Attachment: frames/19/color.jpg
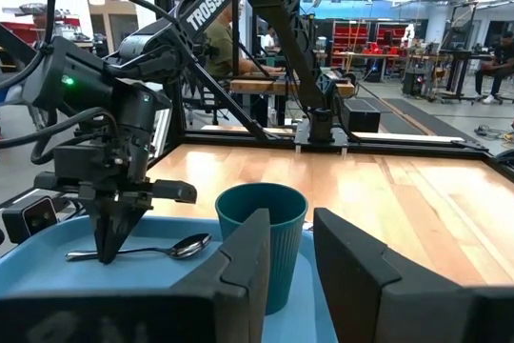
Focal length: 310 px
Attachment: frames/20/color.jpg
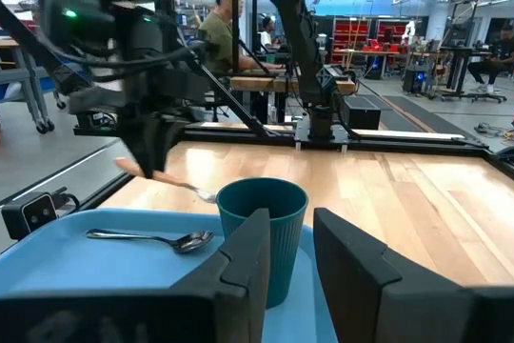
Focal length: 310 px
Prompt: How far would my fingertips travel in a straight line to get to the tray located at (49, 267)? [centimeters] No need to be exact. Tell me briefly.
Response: Estimated at 35cm.

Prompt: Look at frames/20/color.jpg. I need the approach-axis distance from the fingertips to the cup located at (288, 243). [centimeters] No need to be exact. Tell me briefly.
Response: About 13cm.

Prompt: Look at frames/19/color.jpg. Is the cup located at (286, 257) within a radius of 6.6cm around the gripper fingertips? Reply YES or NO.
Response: NO

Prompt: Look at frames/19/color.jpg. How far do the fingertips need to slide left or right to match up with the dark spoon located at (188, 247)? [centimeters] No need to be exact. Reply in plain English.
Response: 11cm to the left to line up with the dark spoon located at (188, 247).

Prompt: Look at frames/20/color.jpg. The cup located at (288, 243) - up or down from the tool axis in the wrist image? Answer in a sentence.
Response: That's a move down.

